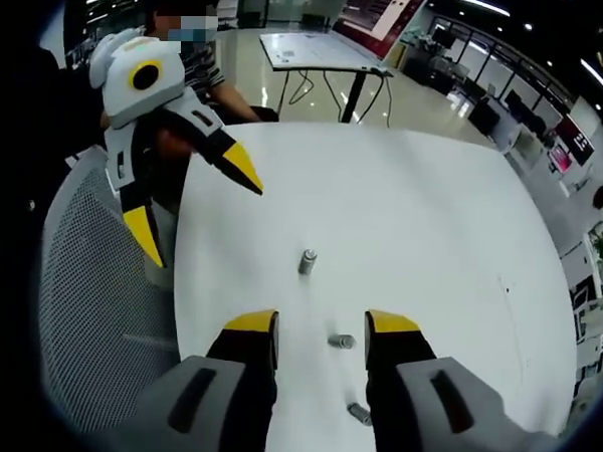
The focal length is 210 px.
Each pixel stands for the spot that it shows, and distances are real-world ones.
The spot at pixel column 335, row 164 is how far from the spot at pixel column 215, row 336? 34.5 centimeters
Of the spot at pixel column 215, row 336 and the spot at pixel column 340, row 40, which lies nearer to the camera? the spot at pixel column 215, row 336
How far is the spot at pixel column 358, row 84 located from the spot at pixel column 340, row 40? 20.0 centimeters
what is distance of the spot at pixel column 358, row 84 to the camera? 61.4 centimeters
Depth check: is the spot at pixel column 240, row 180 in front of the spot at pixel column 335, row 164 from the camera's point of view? yes
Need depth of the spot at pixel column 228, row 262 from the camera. 26.7 centimeters
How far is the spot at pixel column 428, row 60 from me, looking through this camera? 273.6 centimeters
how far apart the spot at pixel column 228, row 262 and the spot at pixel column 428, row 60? 495.6 centimeters
